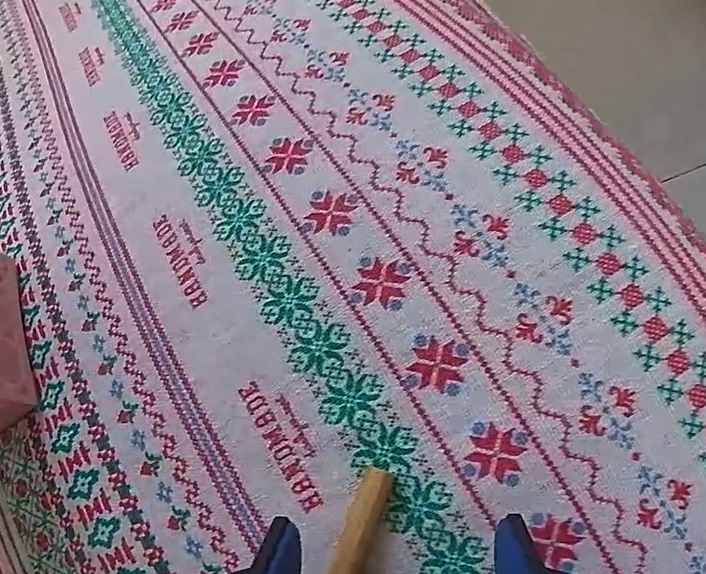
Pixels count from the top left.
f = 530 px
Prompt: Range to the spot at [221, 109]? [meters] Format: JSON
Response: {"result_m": 0.192}

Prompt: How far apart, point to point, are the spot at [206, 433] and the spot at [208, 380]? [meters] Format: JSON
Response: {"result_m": 0.016}

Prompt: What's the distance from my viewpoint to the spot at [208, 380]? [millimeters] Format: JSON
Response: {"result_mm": 155}

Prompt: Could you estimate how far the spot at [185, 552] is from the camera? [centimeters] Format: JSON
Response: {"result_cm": 13.8}

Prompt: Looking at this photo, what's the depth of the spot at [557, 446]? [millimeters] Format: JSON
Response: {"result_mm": 126}

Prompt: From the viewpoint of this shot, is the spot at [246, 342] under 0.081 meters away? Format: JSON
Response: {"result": false}

